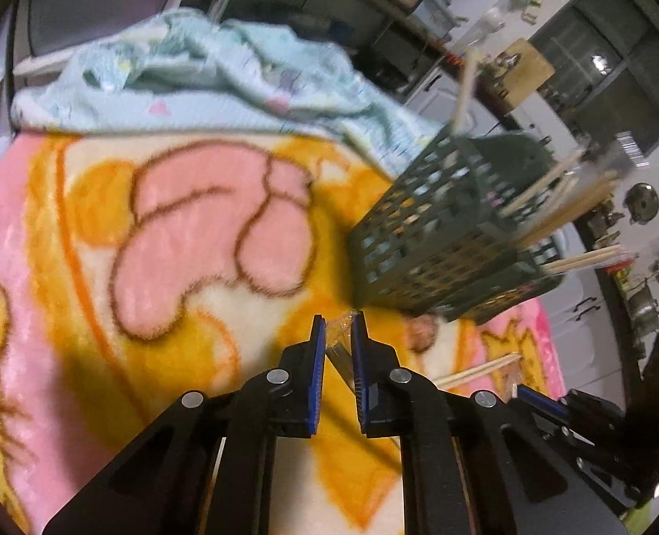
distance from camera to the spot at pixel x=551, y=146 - 47.7 inches
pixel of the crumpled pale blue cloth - x=228, y=79
